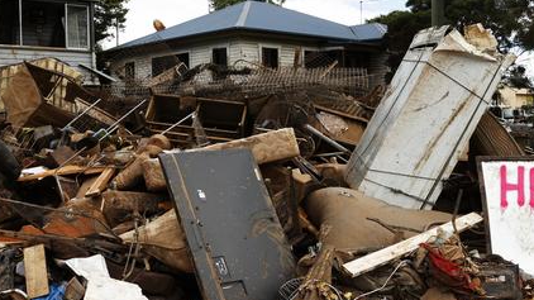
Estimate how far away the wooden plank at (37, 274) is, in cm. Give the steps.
Opposite edges: (33, 245), (39, 296)
Actual span ≈ 35.8 cm
Span in the image = √((39 - 33)² + (296 - 245)²) = 51 px
Focal length ≈ 670 px
Depth = focal length · actual span / span in the image = 670 · 35.8 / 51 = 470.3 cm
